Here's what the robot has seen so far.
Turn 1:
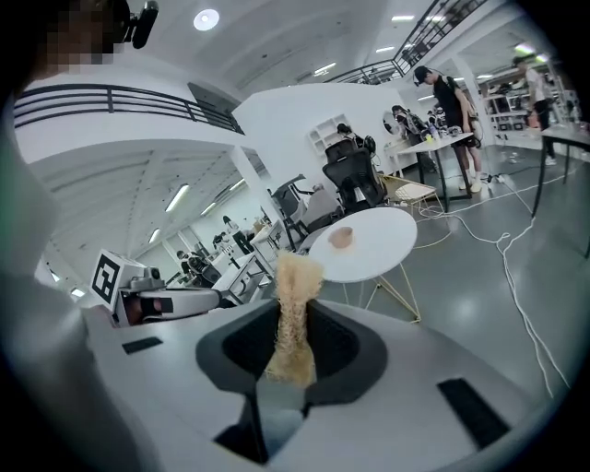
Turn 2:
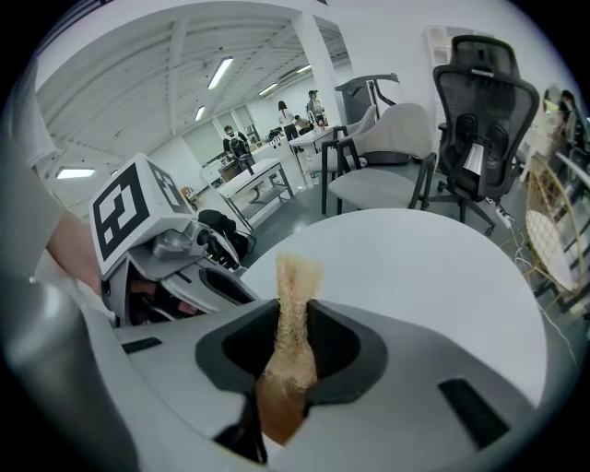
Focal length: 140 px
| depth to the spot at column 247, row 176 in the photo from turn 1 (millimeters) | 2803 |
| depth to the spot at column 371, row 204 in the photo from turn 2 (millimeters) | 564 |
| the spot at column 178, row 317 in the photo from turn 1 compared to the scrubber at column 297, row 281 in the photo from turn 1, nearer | scrubber at column 297, row 281 in the photo from turn 1 |
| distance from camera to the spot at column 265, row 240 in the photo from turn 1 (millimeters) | 2554 |
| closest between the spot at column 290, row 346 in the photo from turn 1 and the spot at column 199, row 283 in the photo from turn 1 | spot at column 290, row 346 in the photo from turn 1 |
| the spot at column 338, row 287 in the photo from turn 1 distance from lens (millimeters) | 1273 |
